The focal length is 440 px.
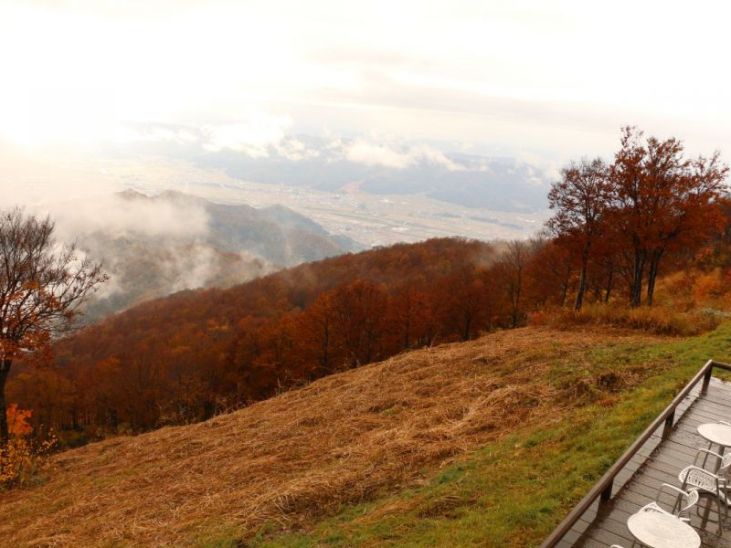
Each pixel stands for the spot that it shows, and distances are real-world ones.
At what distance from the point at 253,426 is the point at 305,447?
4.52 metres

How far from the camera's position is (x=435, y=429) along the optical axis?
1208cm

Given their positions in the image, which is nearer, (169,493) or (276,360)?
(169,493)

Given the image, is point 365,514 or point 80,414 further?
point 80,414

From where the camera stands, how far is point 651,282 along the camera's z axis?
27.6 meters

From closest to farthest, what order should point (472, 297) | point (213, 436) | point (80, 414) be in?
point (213, 436), point (472, 297), point (80, 414)

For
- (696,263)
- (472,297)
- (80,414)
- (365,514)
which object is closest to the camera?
(365,514)

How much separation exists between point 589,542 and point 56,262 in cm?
2390

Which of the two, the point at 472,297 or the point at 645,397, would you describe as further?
the point at 472,297

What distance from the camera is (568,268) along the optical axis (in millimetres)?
38700

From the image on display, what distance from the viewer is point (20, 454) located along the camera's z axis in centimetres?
1756

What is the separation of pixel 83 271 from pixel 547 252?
131 ft

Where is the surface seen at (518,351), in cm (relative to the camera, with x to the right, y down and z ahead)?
(615, 312, 1794)

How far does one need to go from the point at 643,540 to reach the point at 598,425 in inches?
203

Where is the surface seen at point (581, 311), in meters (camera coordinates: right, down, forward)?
(11.40, 2.01, 23.64)

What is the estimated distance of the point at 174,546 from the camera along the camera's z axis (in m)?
9.06

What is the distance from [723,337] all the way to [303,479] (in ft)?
49.5

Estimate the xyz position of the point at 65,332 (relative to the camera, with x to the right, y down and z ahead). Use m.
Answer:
(-14.84, 2.92, 21.31)

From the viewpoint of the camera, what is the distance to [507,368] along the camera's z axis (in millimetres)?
16280

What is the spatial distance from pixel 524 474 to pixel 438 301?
4530 centimetres

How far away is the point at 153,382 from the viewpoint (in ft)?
217

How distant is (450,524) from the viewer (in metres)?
7.52

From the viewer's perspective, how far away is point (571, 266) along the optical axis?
3544 cm
